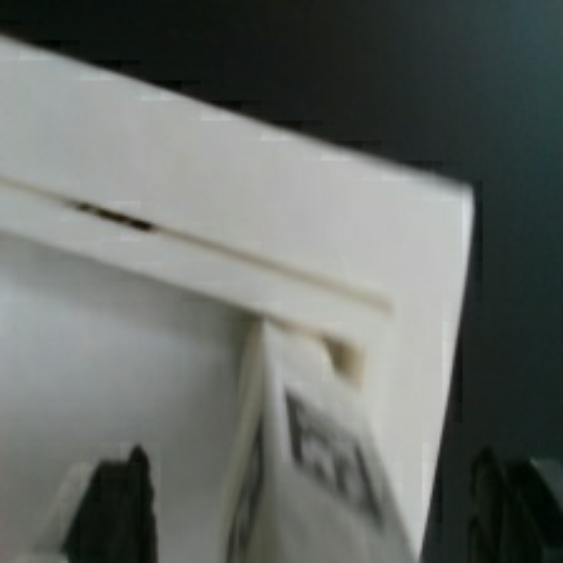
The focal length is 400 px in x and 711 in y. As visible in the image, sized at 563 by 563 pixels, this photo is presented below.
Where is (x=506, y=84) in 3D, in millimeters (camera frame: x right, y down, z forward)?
(76, -37, 137)

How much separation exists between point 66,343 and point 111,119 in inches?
2.18

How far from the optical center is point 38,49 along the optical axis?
0.128 m

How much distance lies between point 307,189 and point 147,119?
0.044 m

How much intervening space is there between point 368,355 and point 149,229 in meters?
0.065

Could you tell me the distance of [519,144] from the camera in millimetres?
139

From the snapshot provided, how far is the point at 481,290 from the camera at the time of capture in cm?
14.5

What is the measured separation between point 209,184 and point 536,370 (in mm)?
127

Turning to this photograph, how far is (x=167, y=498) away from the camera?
5.66 inches

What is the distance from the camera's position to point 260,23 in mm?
131

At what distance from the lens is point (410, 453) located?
0.393 ft

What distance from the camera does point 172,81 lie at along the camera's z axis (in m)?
0.131

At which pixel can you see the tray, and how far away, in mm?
(152, 302), 135 mm

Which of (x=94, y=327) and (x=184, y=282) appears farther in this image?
(x=94, y=327)

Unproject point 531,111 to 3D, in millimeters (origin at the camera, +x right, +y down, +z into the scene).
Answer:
(85, -32, 138)

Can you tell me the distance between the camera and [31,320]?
0.134m

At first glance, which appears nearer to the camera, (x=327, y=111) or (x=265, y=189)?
(x=265, y=189)

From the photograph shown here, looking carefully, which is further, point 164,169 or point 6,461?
point 6,461
